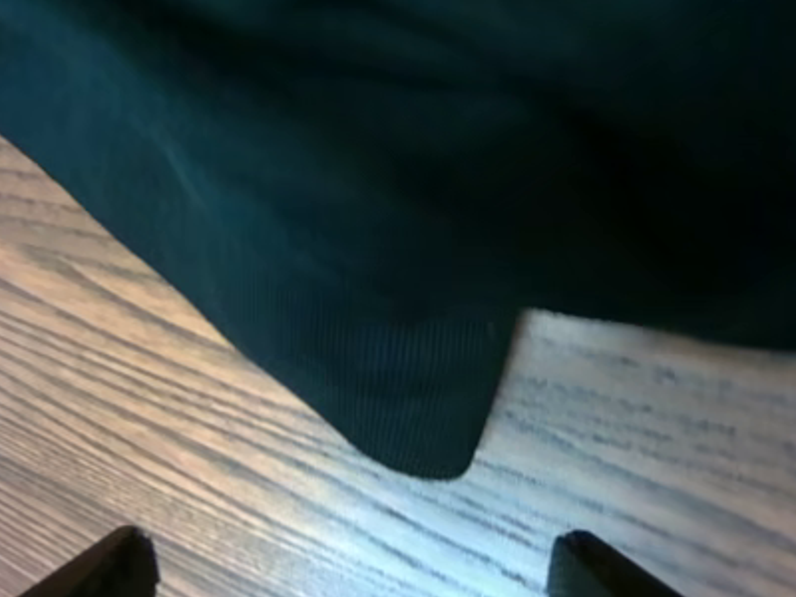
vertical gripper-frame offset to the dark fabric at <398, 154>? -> Up 49 mm
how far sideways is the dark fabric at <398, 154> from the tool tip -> Right 9 mm
